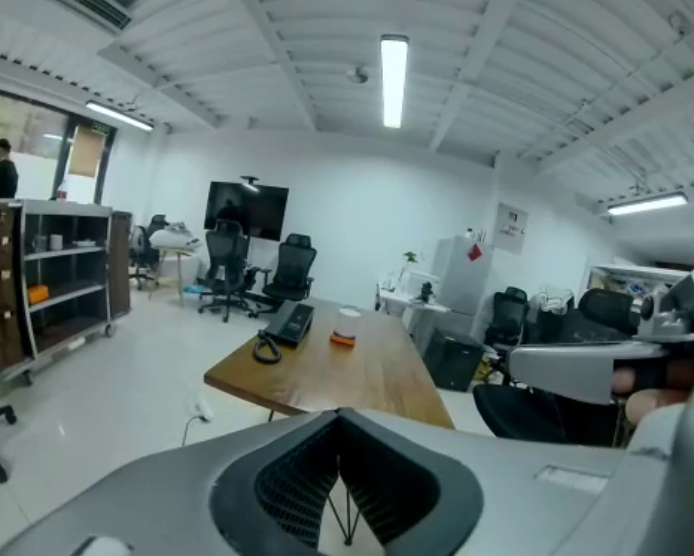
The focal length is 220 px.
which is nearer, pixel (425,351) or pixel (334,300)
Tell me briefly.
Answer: Between pixel (425,351) and pixel (334,300), the one closer to the camera is pixel (425,351).
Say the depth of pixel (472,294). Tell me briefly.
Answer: Along the camera's viewing axis, pixel (472,294) is 2.27 m out.
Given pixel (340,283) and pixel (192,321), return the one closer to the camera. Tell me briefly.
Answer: In the depth comparison of pixel (340,283) and pixel (192,321), the closer one is pixel (192,321).
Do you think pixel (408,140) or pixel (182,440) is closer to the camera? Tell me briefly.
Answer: For pixel (408,140) versus pixel (182,440), closer to the camera is pixel (182,440).
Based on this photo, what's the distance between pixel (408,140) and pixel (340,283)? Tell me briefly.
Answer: A string stretched from pixel (408,140) to pixel (340,283) would measure 2.10 m.
